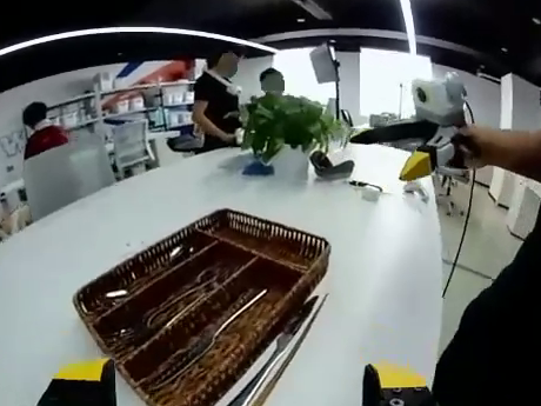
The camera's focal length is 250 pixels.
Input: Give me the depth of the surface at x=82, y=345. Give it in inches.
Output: 8.9 inches
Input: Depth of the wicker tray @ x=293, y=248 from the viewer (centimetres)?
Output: 44.6 centimetres
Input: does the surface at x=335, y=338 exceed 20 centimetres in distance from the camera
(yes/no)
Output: Yes
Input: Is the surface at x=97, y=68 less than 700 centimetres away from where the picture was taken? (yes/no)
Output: Yes
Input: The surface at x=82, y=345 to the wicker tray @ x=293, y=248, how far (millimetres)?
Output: 388 millimetres
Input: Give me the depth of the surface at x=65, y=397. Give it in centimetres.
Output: 4.3 centimetres
